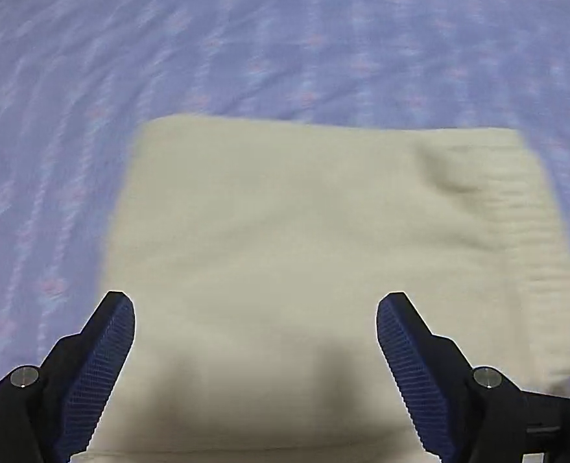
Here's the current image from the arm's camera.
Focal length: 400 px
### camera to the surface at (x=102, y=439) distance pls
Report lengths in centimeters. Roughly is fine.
About 21cm

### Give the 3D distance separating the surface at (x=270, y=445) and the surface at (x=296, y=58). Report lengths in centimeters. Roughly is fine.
About 33cm

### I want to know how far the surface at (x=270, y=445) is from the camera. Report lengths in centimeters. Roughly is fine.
About 20cm

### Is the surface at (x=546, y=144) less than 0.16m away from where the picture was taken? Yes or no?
No

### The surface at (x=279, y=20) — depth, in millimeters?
About 384mm

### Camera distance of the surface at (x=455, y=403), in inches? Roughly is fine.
About 3in

